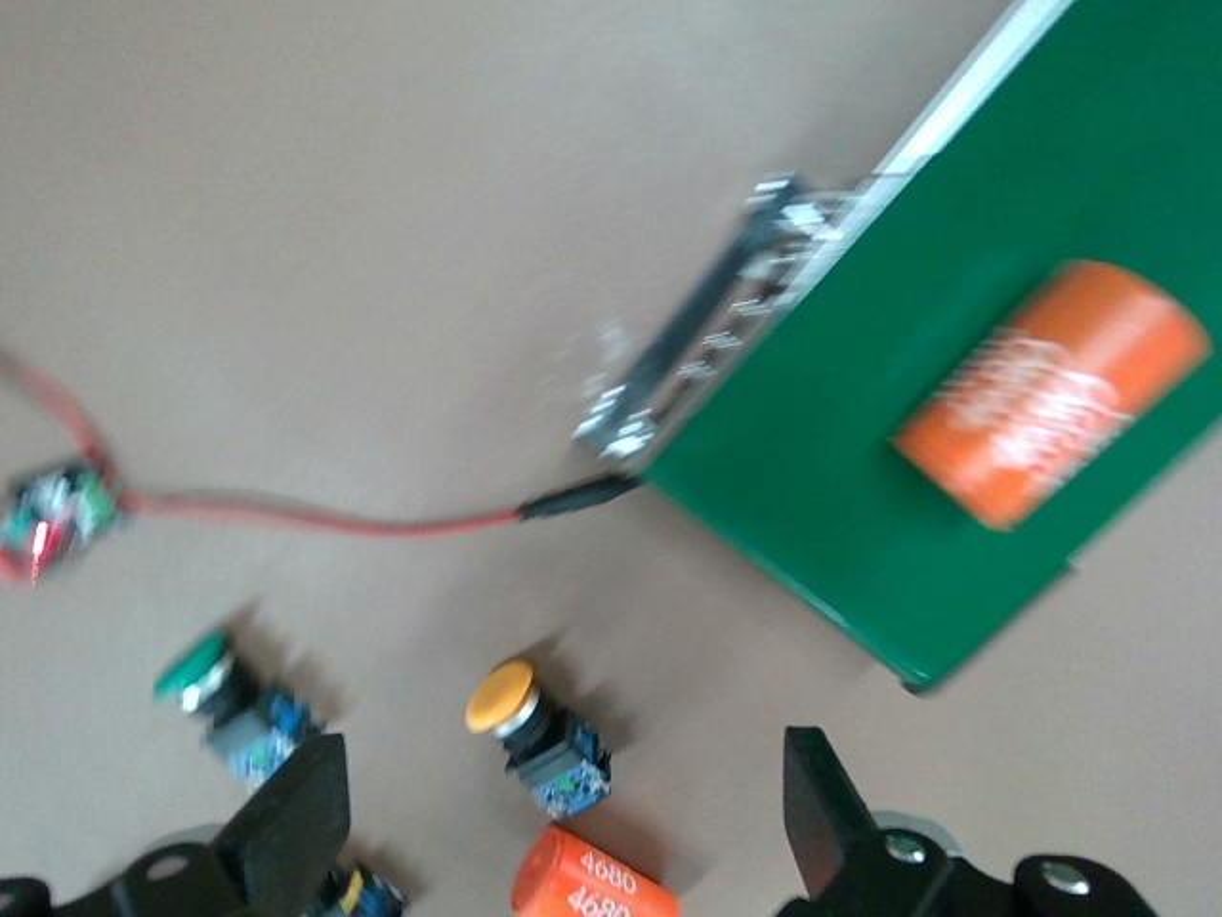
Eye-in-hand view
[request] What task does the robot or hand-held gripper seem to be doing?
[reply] Picking up or sorting battery and electronic parts
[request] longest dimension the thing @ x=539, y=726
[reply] 8.3 centimeters
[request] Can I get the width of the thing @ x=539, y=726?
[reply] 4.3 centimeters
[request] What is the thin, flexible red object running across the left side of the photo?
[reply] A wire
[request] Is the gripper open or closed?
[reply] Open
